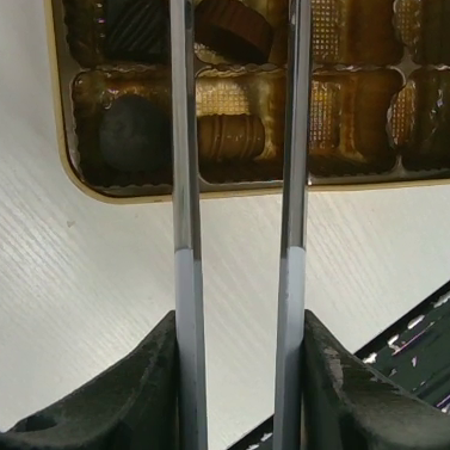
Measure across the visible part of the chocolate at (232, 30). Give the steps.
Physical span: about 2.1 cm
Edge pixels: (221, 54), (245, 6)
Apparent span = sqrt((245 - 221)^2 + (54 - 6)^2) = 54 px
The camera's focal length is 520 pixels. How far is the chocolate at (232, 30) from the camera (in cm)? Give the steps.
Distance from the camera = focal length * physical span / apparent span = 520 * 2.1 / 54 = 20.2 cm
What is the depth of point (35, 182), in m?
0.234
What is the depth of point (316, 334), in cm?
12.1
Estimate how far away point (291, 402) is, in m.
0.124
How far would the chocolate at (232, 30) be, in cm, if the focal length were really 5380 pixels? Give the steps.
Distance from the camera = focal length * physical span / apparent span = 5380 * 2.1 / 54 = 209.2 cm
